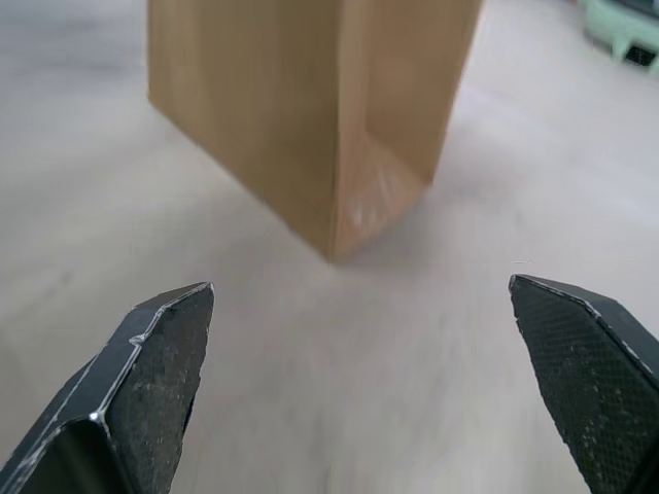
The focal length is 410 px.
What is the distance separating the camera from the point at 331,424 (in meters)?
0.15

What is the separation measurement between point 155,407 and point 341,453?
3.72 inches

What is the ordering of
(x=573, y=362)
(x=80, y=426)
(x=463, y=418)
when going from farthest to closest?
(x=463, y=418) → (x=573, y=362) → (x=80, y=426)

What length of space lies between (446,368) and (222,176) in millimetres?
154

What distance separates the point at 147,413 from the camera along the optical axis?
6.5cm

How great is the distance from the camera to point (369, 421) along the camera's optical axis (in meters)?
0.15

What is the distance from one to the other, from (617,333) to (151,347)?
0.08 metres

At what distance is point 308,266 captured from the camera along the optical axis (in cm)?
19.4

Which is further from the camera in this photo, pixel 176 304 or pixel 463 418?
pixel 463 418

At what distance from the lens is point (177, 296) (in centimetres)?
8.3

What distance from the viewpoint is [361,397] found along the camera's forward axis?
0.16 metres

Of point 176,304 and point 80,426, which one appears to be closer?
point 80,426

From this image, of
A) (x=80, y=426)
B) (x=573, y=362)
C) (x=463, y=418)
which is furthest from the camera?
(x=463, y=418)

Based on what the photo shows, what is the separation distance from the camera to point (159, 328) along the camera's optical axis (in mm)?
71

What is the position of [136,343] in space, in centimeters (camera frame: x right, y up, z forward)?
(-3.1, -1.6, 6.6)

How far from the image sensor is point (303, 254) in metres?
0.20

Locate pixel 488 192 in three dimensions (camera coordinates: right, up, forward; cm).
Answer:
(9.7, 3.2, 24.0)

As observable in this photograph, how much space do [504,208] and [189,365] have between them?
0.20m

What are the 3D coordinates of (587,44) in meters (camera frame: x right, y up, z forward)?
(0.271, 0.209, 0.414)

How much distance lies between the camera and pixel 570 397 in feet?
0.25

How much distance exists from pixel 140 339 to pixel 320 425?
0.325 ft

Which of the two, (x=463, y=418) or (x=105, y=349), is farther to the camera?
(x=463, y=418)
